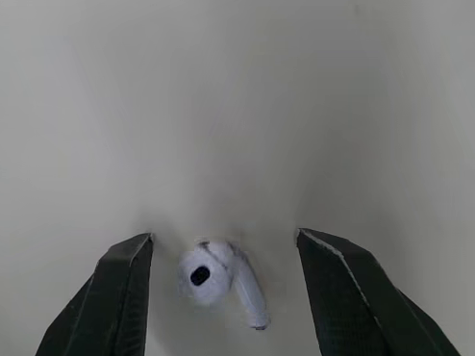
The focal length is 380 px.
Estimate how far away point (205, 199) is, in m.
0.100
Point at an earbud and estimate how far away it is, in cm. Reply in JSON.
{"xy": [216, 265], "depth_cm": 10.2}
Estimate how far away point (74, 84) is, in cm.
9.2
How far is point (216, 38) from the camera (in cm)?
8.8
